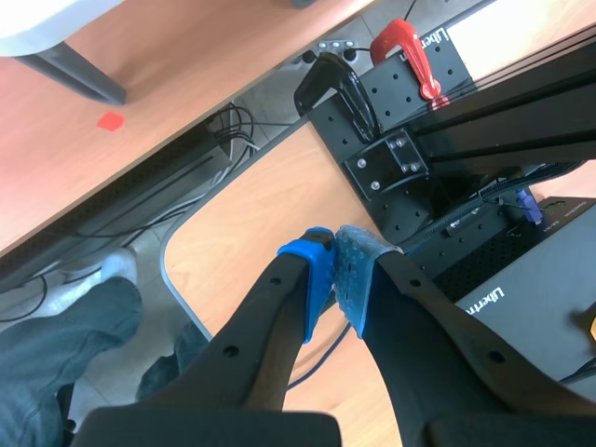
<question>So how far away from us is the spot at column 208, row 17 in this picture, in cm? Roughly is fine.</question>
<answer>40 centimeters.</answer>
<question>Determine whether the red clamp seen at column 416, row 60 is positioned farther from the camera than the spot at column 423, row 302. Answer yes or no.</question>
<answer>Yes.</answer>
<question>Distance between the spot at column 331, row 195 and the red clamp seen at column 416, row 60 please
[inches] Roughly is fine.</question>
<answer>7 inches.</answer>
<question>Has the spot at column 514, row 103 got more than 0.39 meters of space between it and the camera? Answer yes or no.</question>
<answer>No.</answer>
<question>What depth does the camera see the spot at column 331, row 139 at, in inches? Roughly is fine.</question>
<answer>16 inches.</answer>
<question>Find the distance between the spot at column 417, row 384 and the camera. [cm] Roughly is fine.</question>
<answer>8 centimeters.</answer>
